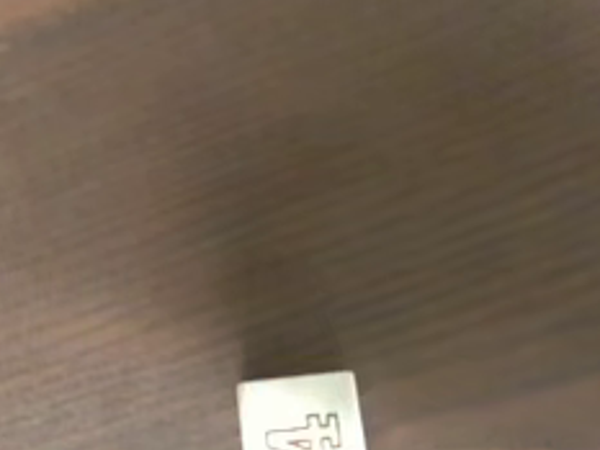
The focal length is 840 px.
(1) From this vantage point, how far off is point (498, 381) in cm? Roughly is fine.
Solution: Somewhere near 24 centimetres.
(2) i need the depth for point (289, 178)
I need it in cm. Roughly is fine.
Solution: 26 centimetres from the camera.
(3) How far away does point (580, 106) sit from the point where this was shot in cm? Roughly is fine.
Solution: Its depth is about 27 centimetres.
